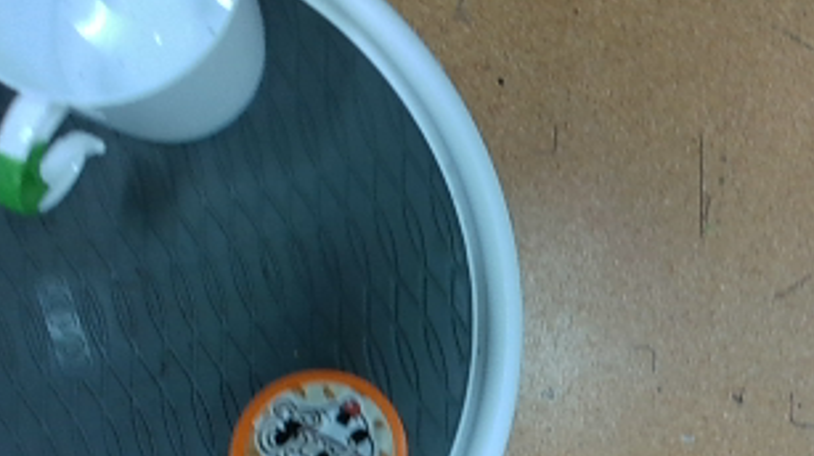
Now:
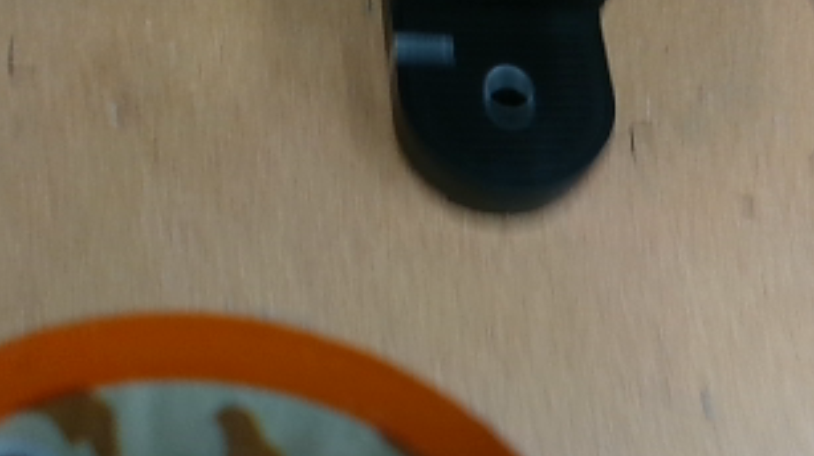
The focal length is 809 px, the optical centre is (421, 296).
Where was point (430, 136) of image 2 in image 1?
out of view
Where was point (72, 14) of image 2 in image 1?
out of view
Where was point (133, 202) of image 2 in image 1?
out of view
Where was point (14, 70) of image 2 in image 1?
out of view
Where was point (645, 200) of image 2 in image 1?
out of view
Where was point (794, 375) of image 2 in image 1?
out of view
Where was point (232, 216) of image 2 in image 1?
out of view
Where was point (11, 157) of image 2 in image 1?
out of view
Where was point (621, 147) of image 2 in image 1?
out of view
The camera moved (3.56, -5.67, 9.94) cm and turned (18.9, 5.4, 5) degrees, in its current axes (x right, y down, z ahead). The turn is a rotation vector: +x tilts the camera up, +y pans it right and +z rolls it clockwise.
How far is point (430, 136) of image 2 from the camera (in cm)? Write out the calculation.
Same point in image 1: out of view, so can't triangulate
Depth ≈ 41.9 cm
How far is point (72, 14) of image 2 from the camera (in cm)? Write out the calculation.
Same point in image 1: out of view, so can't triangulate
Depth ≈ 44.3 cm
